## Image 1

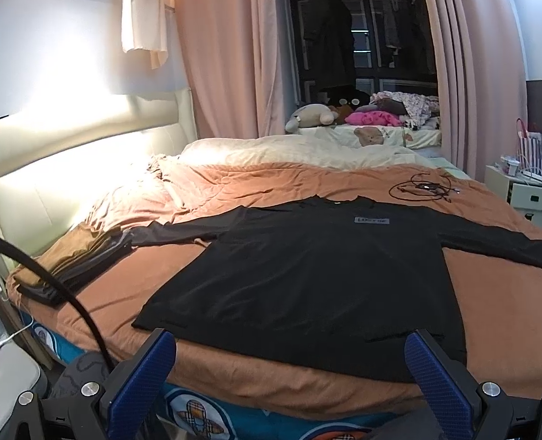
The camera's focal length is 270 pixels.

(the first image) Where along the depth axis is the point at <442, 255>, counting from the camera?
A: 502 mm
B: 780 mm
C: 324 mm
A

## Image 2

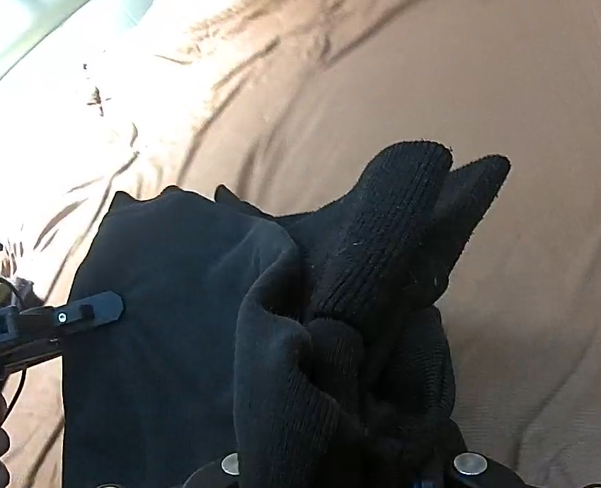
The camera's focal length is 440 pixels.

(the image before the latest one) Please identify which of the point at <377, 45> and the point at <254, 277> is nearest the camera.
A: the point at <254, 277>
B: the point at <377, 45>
A

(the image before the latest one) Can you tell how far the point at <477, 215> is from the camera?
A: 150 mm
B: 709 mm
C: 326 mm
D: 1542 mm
B

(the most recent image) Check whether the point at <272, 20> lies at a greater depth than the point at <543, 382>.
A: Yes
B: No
A

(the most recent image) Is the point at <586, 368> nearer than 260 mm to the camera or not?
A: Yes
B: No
A

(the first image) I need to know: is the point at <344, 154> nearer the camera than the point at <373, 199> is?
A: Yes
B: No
B

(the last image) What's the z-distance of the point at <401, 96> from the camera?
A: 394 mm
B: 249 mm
A

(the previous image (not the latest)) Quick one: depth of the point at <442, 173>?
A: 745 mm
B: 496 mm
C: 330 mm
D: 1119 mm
D

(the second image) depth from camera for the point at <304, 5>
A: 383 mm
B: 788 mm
B

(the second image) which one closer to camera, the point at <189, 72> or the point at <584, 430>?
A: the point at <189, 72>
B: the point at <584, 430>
B

